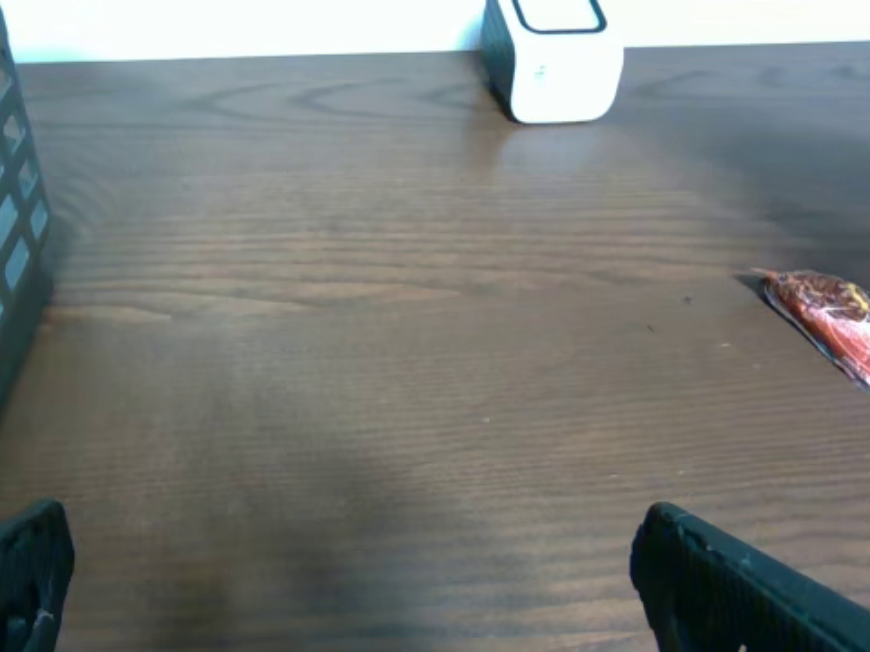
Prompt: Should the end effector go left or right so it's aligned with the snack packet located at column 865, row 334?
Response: right

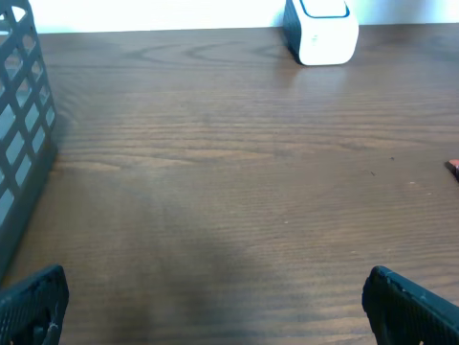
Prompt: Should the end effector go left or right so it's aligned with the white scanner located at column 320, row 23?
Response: right

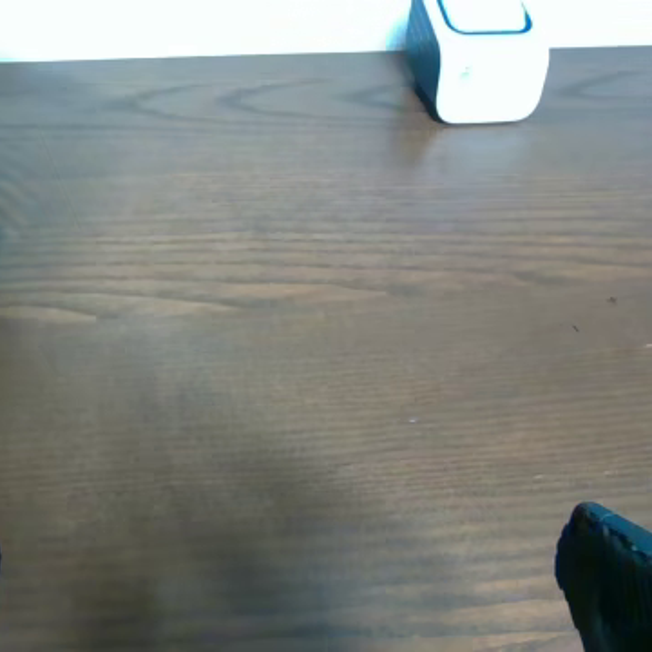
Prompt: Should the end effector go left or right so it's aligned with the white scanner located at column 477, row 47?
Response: right

